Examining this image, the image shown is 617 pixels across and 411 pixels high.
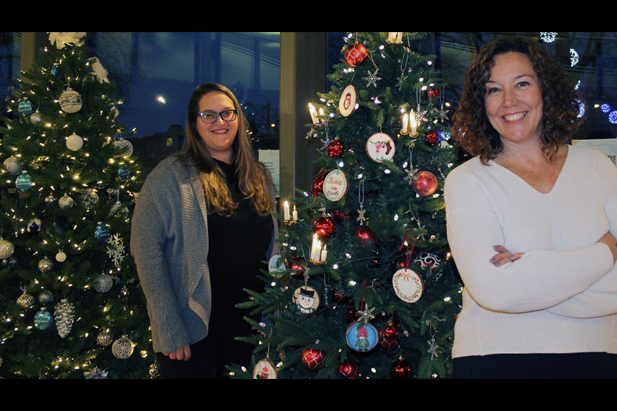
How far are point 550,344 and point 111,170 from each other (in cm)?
265

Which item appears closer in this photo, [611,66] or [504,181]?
[504,181]

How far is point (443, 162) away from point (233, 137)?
3.43 ft

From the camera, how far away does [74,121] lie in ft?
10.3

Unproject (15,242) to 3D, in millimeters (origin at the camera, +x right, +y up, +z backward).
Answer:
(-1772, -224, -3109)

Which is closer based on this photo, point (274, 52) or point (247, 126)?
point (247, 126)

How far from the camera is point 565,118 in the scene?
166 centimetres

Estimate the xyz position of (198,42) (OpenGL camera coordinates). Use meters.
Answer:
(-0.83, 1.22, -3.85)

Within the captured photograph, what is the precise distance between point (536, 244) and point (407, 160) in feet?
2.96

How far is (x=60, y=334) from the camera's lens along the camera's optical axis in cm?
304

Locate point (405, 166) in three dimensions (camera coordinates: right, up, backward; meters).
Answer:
(0.44, 0.18, -2.30)

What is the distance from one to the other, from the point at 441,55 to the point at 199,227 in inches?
80.0

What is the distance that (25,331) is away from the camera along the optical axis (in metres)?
3.03

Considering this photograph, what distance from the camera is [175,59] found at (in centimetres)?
390

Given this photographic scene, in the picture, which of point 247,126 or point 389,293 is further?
point 247,126

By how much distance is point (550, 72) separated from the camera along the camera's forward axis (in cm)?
165

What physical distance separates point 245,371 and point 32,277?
1503 millimetres

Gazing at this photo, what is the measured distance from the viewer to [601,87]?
119 inches

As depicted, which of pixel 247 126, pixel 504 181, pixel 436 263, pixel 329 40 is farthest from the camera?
pixel 329 40

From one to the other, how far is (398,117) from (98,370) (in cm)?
235

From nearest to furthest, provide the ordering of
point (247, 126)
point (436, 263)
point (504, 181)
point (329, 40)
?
point (504, 181) → point (436, 263) → point (247, 126) → point (329, 40)

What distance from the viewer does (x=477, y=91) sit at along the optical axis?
1.72 meters

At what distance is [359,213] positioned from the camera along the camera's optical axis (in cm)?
233
